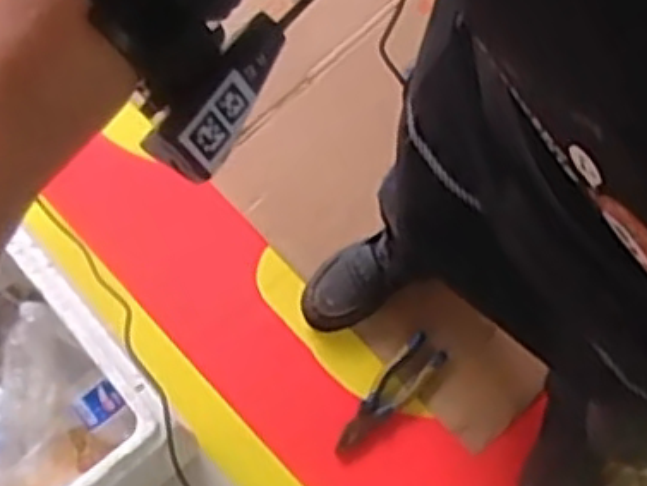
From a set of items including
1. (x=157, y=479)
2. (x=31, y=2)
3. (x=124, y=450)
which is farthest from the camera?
(x=157, y=479)

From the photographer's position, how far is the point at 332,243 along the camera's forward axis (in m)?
1.420

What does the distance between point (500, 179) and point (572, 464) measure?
80.2 cm

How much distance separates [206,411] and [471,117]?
0.813m

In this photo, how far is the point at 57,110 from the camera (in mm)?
343

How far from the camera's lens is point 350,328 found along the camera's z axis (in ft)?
4.511

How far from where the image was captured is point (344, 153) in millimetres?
1391

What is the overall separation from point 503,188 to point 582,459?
0.802 metres

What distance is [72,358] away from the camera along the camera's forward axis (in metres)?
1.311

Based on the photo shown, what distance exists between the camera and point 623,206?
0.327 metres

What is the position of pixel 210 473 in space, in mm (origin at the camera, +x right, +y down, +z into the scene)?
(-152, 308, 1298)

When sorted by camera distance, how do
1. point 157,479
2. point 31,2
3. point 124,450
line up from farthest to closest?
point 157,479 > point 124,450 > point 31,2

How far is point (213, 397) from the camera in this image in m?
1.309

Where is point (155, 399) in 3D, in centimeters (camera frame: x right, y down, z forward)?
(-19.5, 18.1, 112.3)

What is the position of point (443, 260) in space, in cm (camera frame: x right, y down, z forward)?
(9.8, 1.4, 78.5)

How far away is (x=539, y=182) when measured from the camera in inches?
20.95

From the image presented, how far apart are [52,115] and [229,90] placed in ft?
0.232

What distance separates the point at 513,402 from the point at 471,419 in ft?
0.212

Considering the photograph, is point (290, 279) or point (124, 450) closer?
point (124, 450)

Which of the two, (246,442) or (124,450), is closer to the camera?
(124,450)

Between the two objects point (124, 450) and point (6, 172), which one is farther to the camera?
point (124, 450)

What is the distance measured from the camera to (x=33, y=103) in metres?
0.335

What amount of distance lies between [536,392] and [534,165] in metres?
0.868
